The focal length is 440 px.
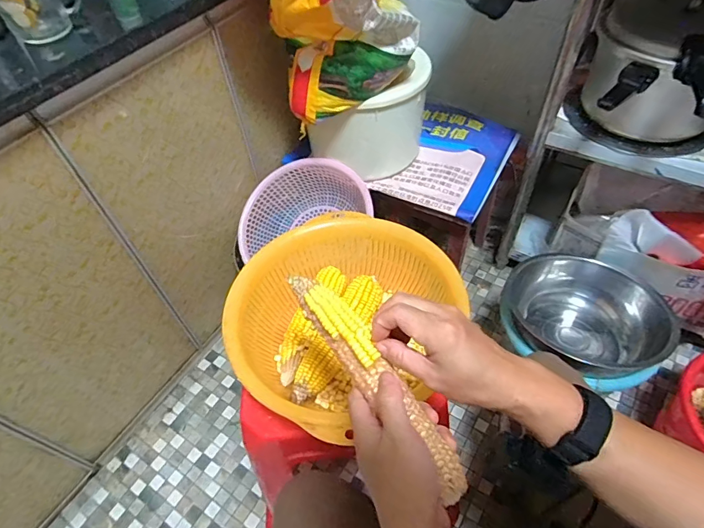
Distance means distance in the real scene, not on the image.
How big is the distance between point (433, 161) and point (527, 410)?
822 millimetres

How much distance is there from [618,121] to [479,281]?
54.6 centimetres

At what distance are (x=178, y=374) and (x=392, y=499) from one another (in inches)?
39.34

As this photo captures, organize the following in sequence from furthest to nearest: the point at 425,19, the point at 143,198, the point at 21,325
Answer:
the point at 425,19 > the point at 143,198 > the point at 21,325

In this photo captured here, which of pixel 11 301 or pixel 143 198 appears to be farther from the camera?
pixel 143 198

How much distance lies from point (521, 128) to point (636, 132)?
22.15 inches

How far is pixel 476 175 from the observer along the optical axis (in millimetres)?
1038

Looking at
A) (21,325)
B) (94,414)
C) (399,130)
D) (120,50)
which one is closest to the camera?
(120,50)

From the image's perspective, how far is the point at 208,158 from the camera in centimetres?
92.6

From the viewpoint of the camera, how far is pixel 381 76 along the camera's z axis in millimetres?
827

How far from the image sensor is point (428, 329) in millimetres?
333

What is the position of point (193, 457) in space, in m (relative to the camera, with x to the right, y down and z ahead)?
(-0.366, 0.448, 1.024)

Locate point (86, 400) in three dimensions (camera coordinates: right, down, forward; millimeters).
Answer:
(-541, 278, 900)

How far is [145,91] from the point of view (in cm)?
74.1

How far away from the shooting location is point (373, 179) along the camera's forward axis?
3.441 ft

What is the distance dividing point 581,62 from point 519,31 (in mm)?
244

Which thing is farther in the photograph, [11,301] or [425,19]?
[425,19]

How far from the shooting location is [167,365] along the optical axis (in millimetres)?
1068

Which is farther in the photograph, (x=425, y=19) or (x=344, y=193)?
(x=425, y=19)

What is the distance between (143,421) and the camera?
1.09m

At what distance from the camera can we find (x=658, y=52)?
77.5cm

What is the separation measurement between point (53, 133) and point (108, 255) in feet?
0.79

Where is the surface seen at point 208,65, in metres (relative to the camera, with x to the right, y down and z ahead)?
(-0.266, -0.369, 0.821)
